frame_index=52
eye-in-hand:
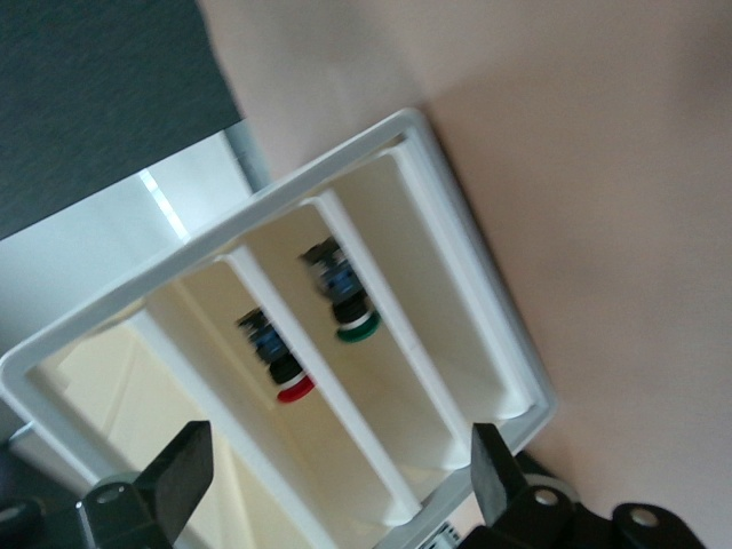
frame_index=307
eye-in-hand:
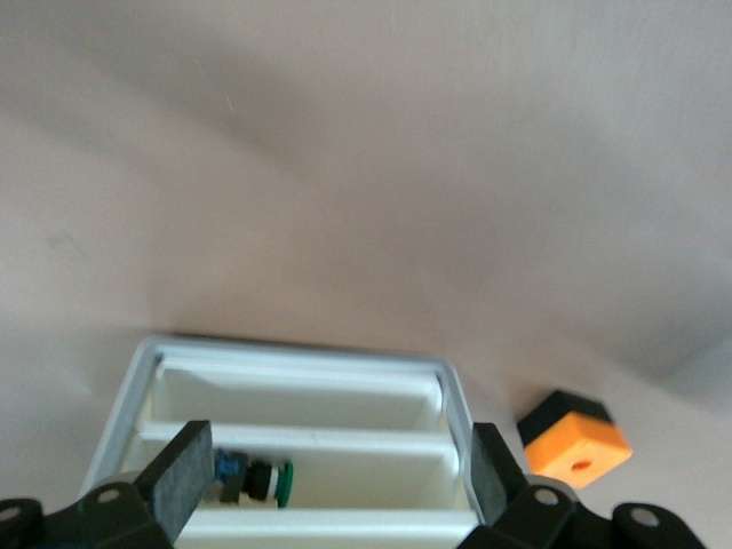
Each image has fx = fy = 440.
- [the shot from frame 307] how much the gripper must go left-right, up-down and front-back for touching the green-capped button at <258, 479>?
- 7.9 centimetres to the left, 11.2 centimetres down and 17.6 centimetres forward, relative to the hand.
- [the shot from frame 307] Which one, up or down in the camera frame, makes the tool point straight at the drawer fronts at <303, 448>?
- Shift down.
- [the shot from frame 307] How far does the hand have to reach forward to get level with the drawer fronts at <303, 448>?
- Around 17.9 centimetres to go.
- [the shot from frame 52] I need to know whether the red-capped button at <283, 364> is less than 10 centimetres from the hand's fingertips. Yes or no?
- no
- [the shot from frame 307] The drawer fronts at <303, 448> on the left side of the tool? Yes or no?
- yes
